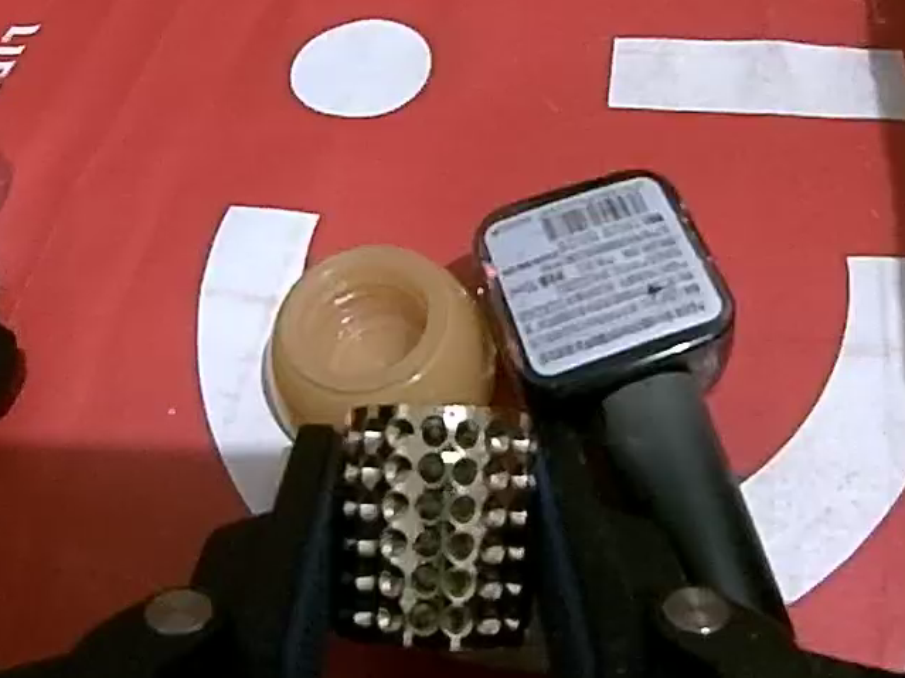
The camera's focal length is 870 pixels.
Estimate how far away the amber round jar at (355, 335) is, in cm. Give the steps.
Real span ≈ 3.4 cm
Endpoints: (270, 345), (486, 320)
Span in pixels = sqrt((486 - 270)^2 + (345 - 320)^2) = 217 px
Depth = focal length * real span / span in pixels = 870 * 3.4 / 217 = 13.6 cm
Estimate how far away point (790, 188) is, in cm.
15.3
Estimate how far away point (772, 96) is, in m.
0.167
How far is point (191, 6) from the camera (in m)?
0.222
